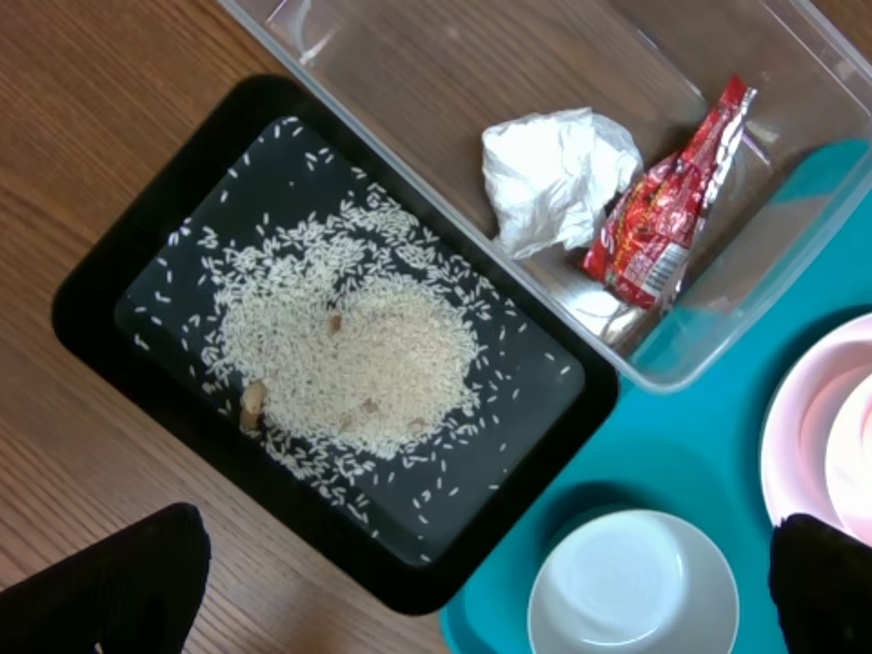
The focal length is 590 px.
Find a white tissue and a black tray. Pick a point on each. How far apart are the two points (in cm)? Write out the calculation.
White tissue: at (560, 157), depth ≈ 31.0 cm
Black tray: at (117, 280), depth ≈ 34.0 cm
Offset across the image ≈ 26.1 cm
Depth offset = 34.0 - 31.0 = 3.0 cm
Straight-line distance = √(offset across the image² + depth offset²) = √(26.1² + 3.0²) = 26.3 cm
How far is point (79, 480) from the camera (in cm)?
35.5
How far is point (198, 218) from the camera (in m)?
0.348
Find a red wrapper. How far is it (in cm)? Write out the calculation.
Position in the image: (638, 255)
Edges: (618, 296), (740, 81)
Size in pixels = √((740 - 618)² + (296 - 81)²) = 247 px
Real size ≈ 13.3 cm
Depth = focal length × real size / size in pixels = 590 × 13.3 / 247 = 31.8 cm
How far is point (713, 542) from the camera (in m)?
0.376
